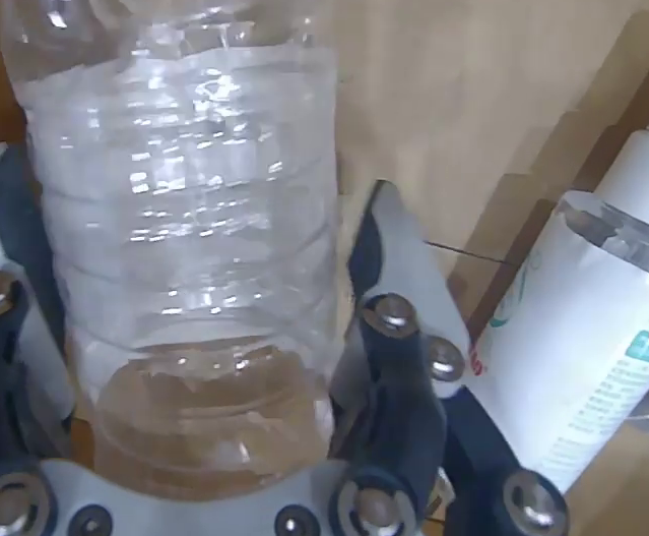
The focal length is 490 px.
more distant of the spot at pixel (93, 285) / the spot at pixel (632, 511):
the spot at pixel (632, 511)
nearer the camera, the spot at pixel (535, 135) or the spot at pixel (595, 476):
the spot at pixel (535, 135)
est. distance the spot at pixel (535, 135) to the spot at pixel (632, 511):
18.0cm
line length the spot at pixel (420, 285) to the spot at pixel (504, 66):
9.6cm
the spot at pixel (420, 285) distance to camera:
10.3cm
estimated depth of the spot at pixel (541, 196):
18.4cm
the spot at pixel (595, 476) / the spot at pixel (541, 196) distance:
13.3cm
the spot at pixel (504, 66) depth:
16.1cm
